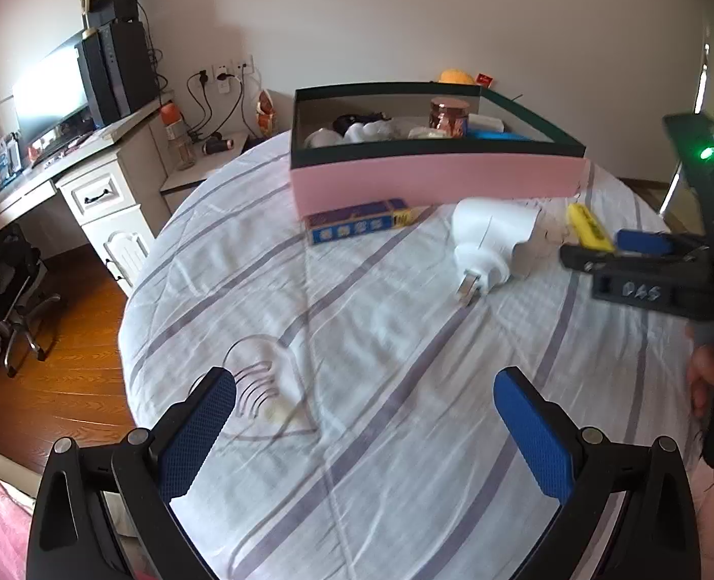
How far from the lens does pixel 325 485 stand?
11.4cm

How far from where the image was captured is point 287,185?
0.280 m

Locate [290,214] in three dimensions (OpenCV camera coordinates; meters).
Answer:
(-0.054, -0.061, 0.246)

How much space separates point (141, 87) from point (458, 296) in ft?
4.142

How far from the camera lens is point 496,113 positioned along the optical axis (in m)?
0.359

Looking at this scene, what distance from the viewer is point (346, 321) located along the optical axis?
0.566 ft

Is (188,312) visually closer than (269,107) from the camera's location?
Yes

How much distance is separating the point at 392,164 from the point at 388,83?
0.240 meters

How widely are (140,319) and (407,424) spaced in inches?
7.20

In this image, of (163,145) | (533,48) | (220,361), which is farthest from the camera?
(533,48)

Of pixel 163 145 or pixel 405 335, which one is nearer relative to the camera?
pixel 405 335

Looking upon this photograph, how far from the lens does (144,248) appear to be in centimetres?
90.4

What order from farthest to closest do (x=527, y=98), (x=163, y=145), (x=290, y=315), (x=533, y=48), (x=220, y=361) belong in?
(x=527, y=98) > (x=533, y=48) > (x=163, y=145) > (x=290, y=315) > (x=220, y=361)

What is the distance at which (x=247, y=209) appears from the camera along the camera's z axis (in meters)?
0.254

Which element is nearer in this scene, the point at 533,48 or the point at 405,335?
the point at 405,335

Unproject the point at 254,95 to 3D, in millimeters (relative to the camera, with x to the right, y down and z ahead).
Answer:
(-431, -802, 1066)

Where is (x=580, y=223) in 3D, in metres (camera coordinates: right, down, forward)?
(0.187, -0.054, 0.209)

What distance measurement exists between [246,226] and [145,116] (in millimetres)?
1001

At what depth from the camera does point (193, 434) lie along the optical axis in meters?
0.075

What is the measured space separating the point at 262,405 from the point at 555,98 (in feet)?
6.249

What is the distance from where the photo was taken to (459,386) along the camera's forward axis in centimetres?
14.2

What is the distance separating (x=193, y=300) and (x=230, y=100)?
124.4 cm

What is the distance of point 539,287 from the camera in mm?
183
